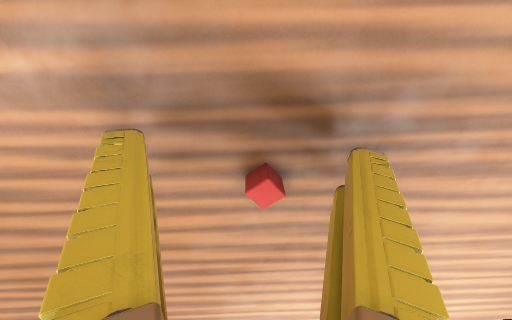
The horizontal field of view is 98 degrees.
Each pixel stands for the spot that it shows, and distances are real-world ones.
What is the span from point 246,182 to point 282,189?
27mm

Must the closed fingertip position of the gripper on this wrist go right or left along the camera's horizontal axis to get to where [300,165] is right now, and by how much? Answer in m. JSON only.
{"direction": "right", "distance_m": 0.039}

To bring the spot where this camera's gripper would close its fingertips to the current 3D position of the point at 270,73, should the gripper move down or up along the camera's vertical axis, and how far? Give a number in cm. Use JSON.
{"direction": "up", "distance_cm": 5.7}

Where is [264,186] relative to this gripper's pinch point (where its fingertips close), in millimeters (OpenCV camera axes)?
(11, 14, 9)

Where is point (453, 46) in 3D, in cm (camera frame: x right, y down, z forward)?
(11.6, -6.7, 13.2)

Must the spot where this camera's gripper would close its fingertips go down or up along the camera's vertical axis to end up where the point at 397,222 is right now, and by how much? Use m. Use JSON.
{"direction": "down", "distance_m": 0.019}

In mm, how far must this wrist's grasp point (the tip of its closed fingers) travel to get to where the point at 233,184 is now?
41

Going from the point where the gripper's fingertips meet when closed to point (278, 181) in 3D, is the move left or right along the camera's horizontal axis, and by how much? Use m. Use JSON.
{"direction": "right", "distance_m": 0.021}

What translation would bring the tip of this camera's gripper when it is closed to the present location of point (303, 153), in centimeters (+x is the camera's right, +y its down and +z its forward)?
(4.0, -1.0, 2.2)

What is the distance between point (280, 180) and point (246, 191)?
0.029 m

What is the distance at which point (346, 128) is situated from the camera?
6.25 inches

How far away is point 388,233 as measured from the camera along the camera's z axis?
3.15 inches

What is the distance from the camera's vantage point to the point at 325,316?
0.282 ft

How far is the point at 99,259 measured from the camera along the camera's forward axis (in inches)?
2.40

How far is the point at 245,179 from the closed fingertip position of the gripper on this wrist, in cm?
2.8

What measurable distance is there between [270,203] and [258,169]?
1.05 inches

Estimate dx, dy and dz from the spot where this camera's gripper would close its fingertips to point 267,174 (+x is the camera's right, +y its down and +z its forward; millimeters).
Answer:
(13, 5, 11)

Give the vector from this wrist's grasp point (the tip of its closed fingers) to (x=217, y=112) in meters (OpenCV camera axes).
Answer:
(-0.021, -0.036, 0.002)

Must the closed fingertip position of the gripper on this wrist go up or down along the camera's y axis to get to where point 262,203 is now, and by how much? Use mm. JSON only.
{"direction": "down", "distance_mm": 27}

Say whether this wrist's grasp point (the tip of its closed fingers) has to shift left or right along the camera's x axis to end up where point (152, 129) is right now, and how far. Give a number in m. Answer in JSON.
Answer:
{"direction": "left", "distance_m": 0.066}
